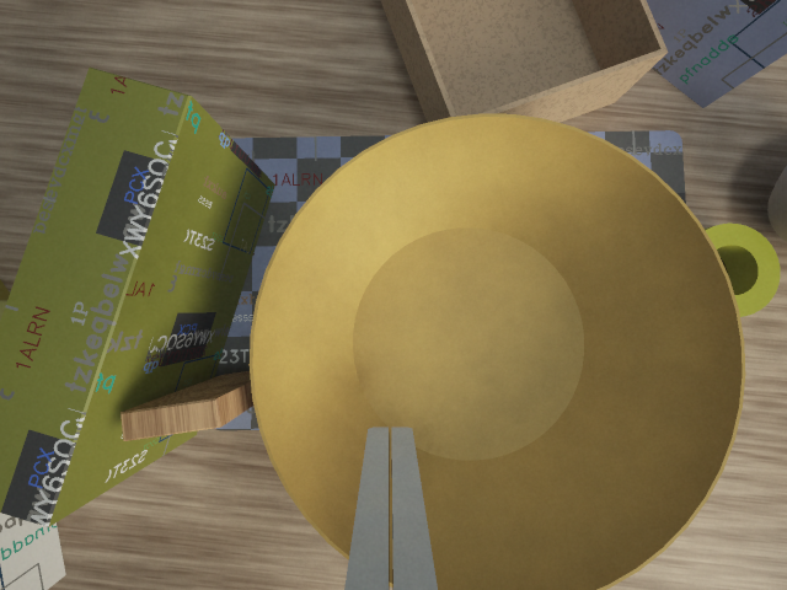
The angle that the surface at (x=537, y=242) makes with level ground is 47°.
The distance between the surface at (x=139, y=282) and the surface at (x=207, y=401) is 57 mm.
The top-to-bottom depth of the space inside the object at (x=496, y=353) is 59 mm.
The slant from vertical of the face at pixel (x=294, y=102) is 90°.
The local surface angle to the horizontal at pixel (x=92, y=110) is 0°.
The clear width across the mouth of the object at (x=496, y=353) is 232 mm.
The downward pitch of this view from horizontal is 87°.
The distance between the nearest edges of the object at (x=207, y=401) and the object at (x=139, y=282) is 4 mm.
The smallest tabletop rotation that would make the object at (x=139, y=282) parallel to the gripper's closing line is 73°.
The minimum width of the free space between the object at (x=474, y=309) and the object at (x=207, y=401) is 8 mm.
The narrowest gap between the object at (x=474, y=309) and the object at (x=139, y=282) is 40 mm.
